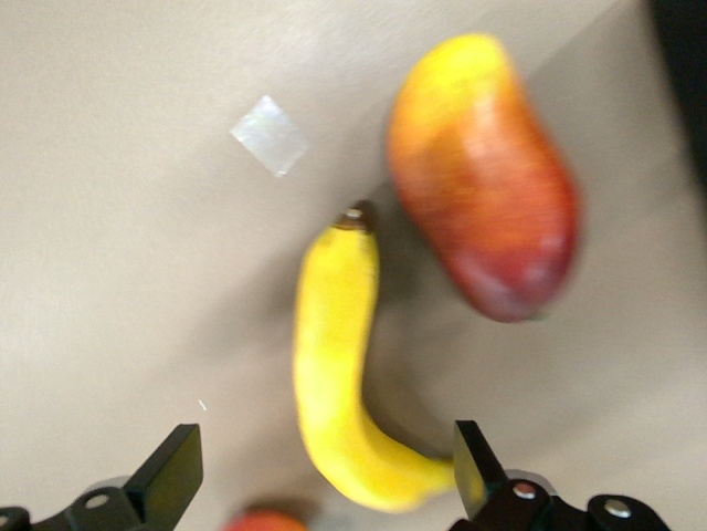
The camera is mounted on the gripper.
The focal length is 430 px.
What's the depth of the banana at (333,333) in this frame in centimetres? 19.4
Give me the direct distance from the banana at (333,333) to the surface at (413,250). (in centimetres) 6.2
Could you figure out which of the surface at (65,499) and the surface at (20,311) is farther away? surface at (65,499)
